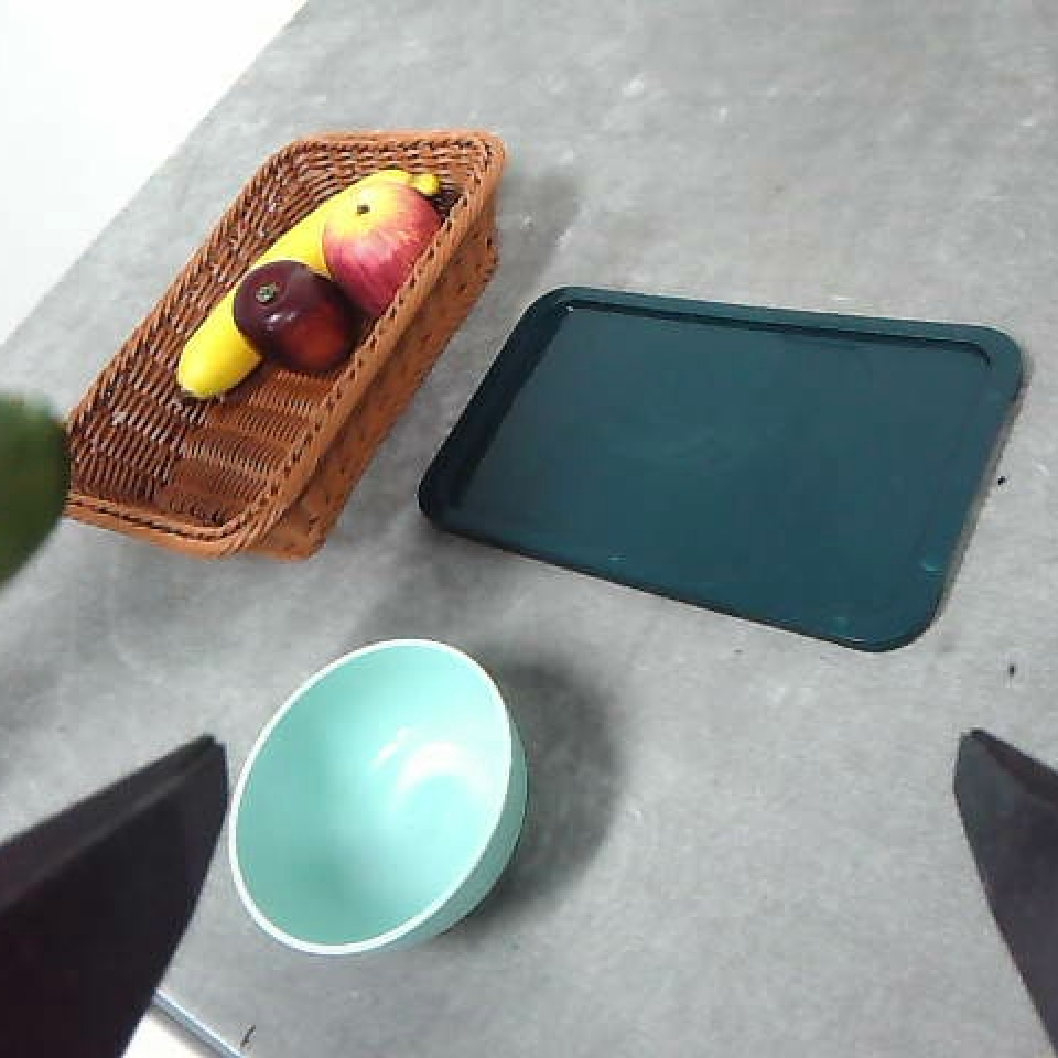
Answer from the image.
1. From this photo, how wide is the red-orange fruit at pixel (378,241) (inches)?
Somewhere near 2.7 inches.
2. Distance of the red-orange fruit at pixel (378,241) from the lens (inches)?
Approximately 21.5 inches.
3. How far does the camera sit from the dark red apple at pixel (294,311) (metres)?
Approximately 0.548 metres.
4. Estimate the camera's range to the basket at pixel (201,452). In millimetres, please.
About 598 millimetres.
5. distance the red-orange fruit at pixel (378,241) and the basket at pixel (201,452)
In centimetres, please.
That's roughly 17.0 centimetres.
